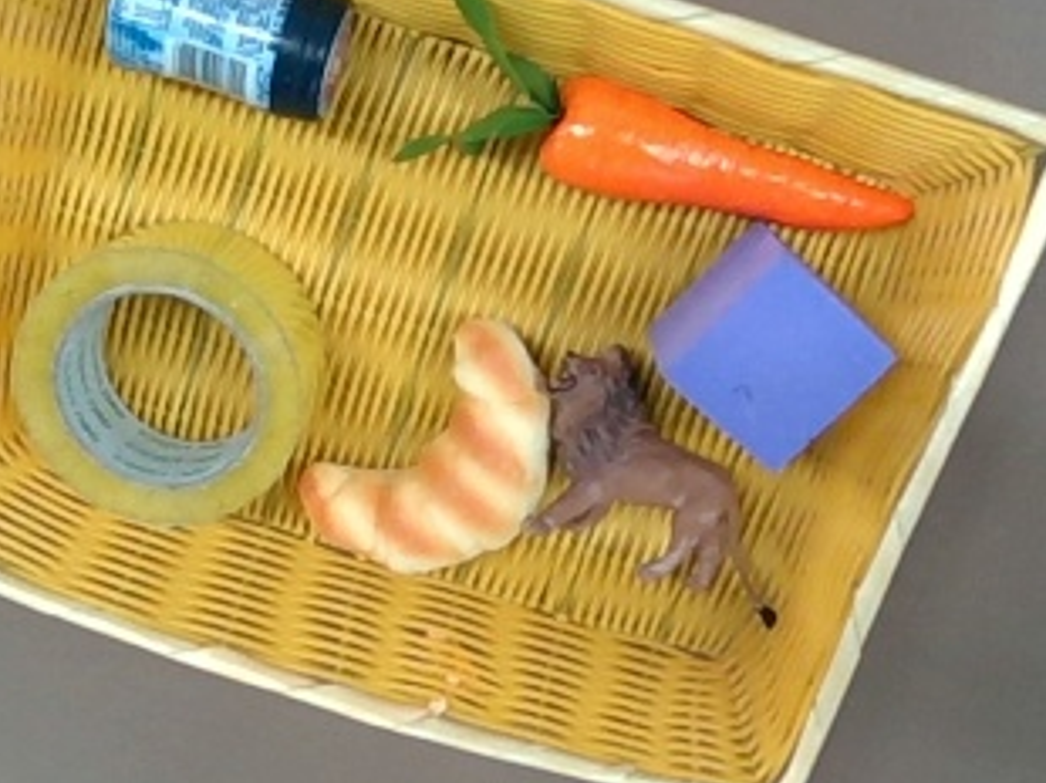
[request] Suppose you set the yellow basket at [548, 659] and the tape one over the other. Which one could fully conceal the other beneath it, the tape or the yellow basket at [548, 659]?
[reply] the yellow basket
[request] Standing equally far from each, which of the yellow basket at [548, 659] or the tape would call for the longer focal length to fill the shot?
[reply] the tape
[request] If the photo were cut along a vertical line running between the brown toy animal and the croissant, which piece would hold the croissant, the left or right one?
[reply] left
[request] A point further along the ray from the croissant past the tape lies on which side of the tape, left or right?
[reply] left
